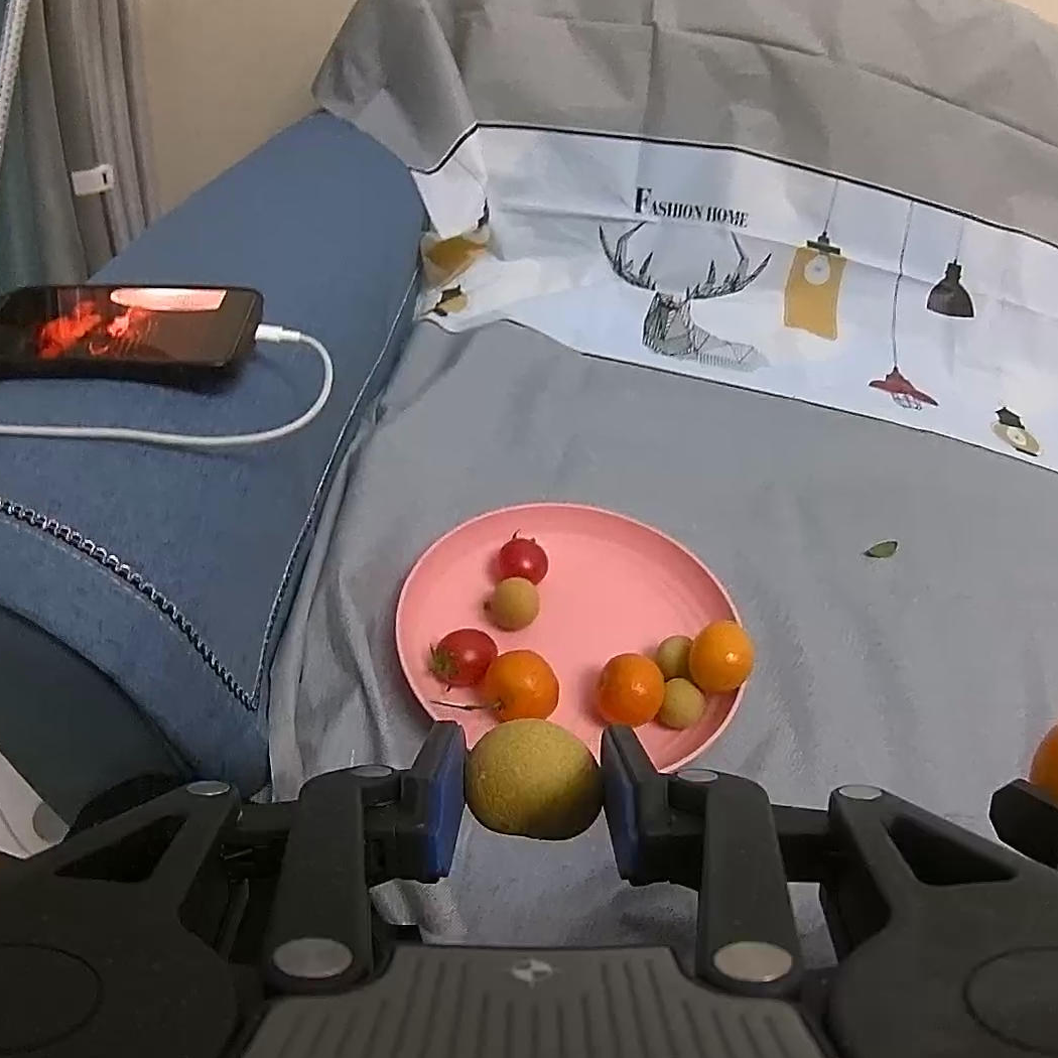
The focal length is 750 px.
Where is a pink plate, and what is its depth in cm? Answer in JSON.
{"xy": [621, 587], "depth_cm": 46.2}
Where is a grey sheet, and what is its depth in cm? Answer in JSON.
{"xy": [1030, 597], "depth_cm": 50.6}
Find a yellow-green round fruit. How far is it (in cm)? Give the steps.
Position in the image: (532, 778)
Opposite edges: (533, 718), (533, 837)
Apparent size = 837 − 718 = 119 px
Actual size ≈ 2.2 cm
Depth = focal length × actual size ÷ apparent size = 750 × 2.2 ÷ 119 = 13.9 cm
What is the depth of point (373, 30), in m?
0.61
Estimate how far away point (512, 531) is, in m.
0.47
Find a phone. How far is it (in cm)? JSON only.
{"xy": [134, 333], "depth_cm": 31.9}
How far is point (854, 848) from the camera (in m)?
0.08
